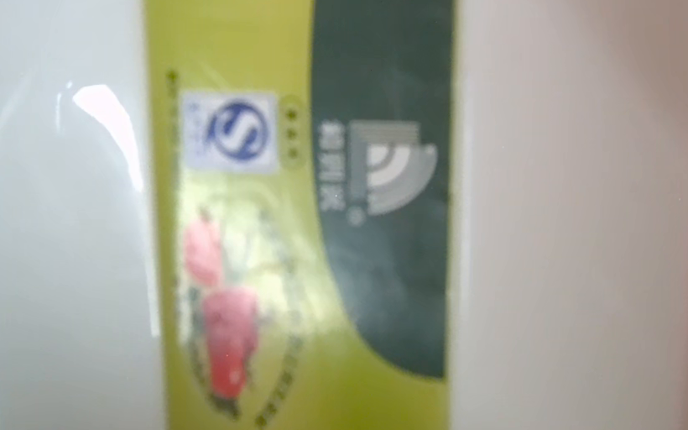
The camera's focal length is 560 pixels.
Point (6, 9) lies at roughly 5.6 centimeters from the camera.
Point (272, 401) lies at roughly 6.2 centimeters from the camera.
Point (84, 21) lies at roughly 5.5 centimeters from the camera.
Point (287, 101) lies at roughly 5.4 centimeters from the camera.
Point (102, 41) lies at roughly 5.5 centimeters from the camera.
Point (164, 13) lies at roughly 5.4 centimeters from the camera.
